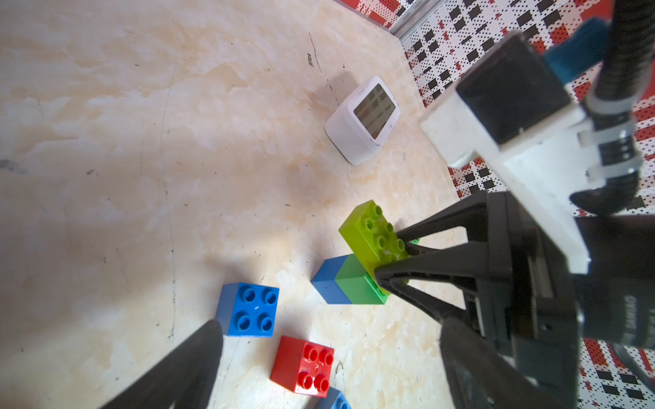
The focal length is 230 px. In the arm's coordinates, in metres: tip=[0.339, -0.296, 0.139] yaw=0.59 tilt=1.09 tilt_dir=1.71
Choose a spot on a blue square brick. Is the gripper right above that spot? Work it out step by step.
Blue square brick: pixel (248, 309)
Going straight down, the gripper lands at: (249, 328)
Error right in the picture ≈ -0.002 m
Error up in the picture ≈ 0.011 m
Picture right, in the arm's axes = (cos(yaw), sin(yaw)) = (cos(0.59), sin(0.59)) = (0.831, 0.556)
Picture up, in the arm's axes = (-sin(yaw), cos(yaw)) = (-0.556, 0.831)
Move = error right × picture right + error up × picture up = -0.002 × (0.831, 0.556) + 0.011 × (-0.556, 0.831) = (-0.008, 0.008) m
New position = tip + move = (0.339, -0.296) + (-0.008, 0.008) = (0.331, -0.288) m
Distance to move = √((-0.008)² + 0.008²) = 0.011 m
Lined up (within 0.02 m)? 0.011 < 0.02, so yes
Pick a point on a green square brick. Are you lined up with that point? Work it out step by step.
Green square brick: pixel (357, 287)
Going straight down, the gripper lands at: (249, 328)
Error right in the picture ≈ 0.082 m
Error up in the picture ≈ 0.028 m
Picture right, in the arm's axes = (cos(yaw), sin(yaw)) = (cos(0.59), sin(0.59)) = (0.831, 0.556)
Picture up, in the arm's axes = (-sin(yaw), cos(yaw)) = (-0.556, 0.831)
Move = error right × picture right + error up × picture up = 0.082 × (0.831, 0.556) + 0.028 × (-0.556, 0.831) = (0.053, 0.069) m
New position = tip + move = (0.339, -0.296) + (0.053, 0.069) = (0.392, -0.227) m
Distance to move = √(0.053² + 0.069²) = 0.087 m
Lined up (within 0.02 m)? 0.087 ≥ 0.02, so no
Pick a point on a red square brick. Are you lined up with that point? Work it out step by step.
Red square brick: pixel (302, 365)
Going straight down, the gripper lands at: (249, 328)
Error right in the picture ≈ 0.047 m
Error up in the picture ≈ -0.024 m
Picture right, in the arm's axes = (cos(yaw), sin(yaw)) = (cos(0.59), sin(0.59)) = (0.831, 0.556)
Picture up, in the arm's axes = (-sin(yaw), cos(yaw)) = (-0.556, 0.831)
Move = error right × picture right + error up × picture up = 0.047 × (0.831, 0.556) + (-0.024) × (-0.556, 0.831) = (0.052, 0.006) m
New position = tip + move = (0.339, -0.296) + (0.052, 0.006) = (0.391, -0.290) m
Distance to move = √(0.052² + 0.006²) = 0.052 m
Lined up (within 0.02 m)? 0.052 ≥ 0.02, so no
